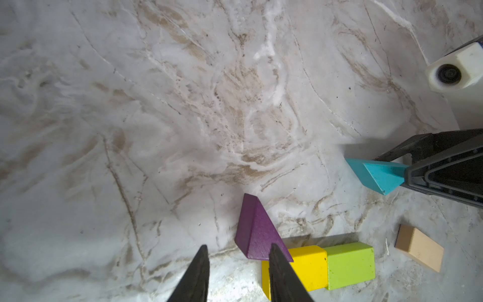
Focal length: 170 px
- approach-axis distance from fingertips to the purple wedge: 2.6 centimetres
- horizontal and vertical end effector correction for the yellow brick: Right by 6.3 centimetres; down by 6.2 centimetres
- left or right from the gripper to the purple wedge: Right
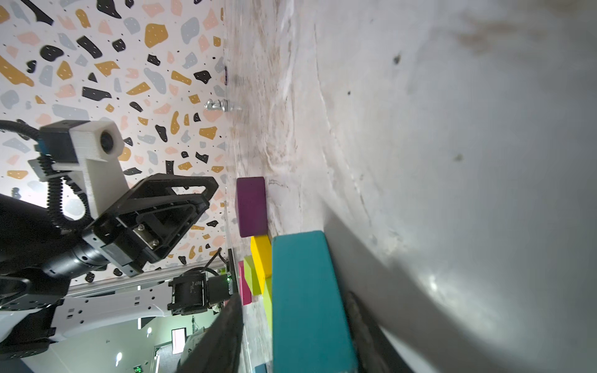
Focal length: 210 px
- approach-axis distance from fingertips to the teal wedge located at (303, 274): 0.6 centimetres
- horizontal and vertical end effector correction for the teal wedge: Right by 0.4 centimetres; up by 1.1 centimetres
